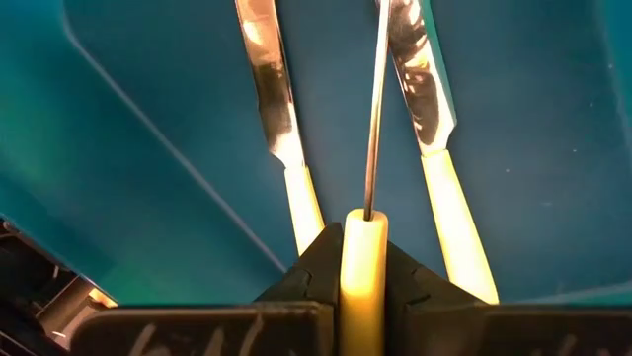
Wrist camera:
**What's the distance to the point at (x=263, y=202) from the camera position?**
16.2cm.

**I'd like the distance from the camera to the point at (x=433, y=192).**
13.0cm.

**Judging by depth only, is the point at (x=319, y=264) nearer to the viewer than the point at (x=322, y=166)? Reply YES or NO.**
YES.

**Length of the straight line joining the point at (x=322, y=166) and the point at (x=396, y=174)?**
3.2cm.

